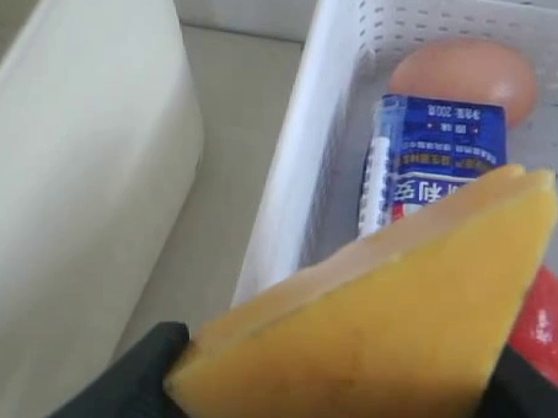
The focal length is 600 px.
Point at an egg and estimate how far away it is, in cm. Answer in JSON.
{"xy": [460, 69], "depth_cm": 22.7}
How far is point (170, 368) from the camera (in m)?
0.101
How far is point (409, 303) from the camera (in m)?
0.089
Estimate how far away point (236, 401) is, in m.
0.089
